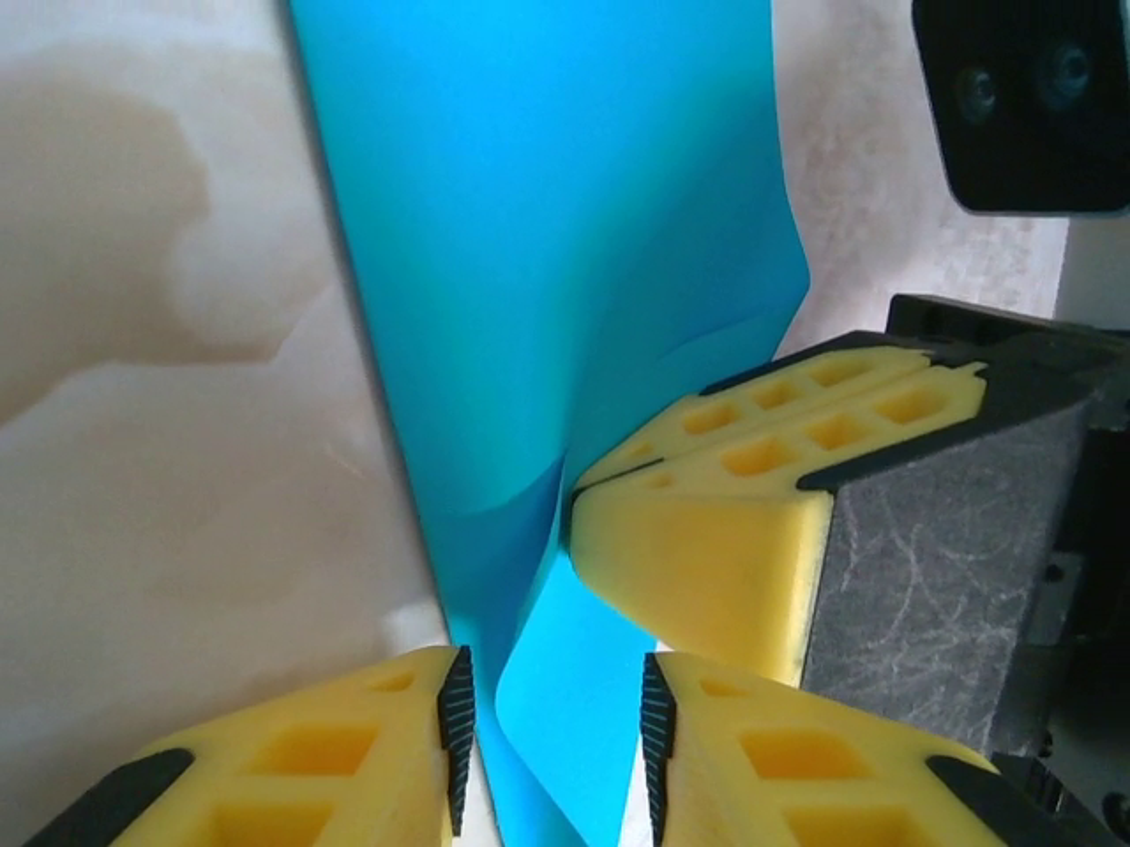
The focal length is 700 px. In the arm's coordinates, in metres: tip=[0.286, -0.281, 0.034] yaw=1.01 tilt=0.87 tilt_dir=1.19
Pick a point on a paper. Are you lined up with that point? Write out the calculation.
Paper: at (530, 265)
Going straight down, the gripper lands at: (464, 629)
Gap right in the image ≈ 0.014 m
Gap up in the image ≈ 0.053 m
Image right, in the arm's axes = (cos(yaw), sin(yaw)) = (cos(1.01), sin(1.01)) = (0.532, 0.847)
Image up, in the arm's axes = (-sin(yaw), cos(yaw)) = (-0.847, 0.532)
Move = gap right * image right + gap up * image up = 0.014 * (0.532, 0.847) + 0.053 * (-0.847, 0.532) = (-0.037, 0.040) m
Target = tip + move = (0.286, -0.281) + (-0.037, 0.040) = (0.249, -0.241) m
Distance to move = sqrt((-0.037)^2 + 0.040^2) = 0.054 m
Lined up (within 0.02 m)? 0.054 >= 0.02, so no
